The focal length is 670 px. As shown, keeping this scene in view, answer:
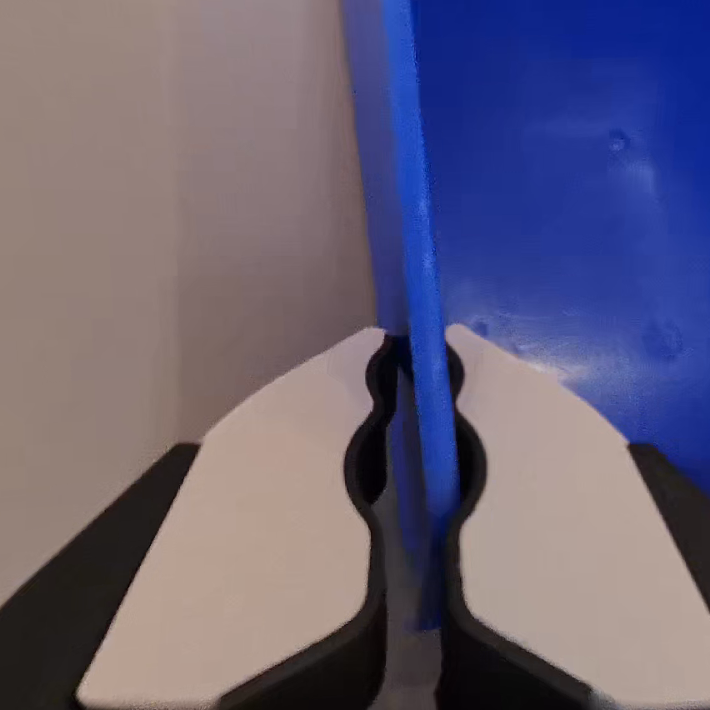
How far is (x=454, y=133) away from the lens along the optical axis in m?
0.23

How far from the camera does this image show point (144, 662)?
6.7 centimetres

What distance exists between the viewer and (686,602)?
67 millimetres

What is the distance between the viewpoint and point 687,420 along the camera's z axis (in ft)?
0.66

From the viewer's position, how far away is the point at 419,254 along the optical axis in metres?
0.11

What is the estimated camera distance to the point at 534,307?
20.9 cm

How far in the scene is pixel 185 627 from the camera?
7.0cm

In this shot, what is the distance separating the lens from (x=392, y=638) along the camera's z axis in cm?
17.3
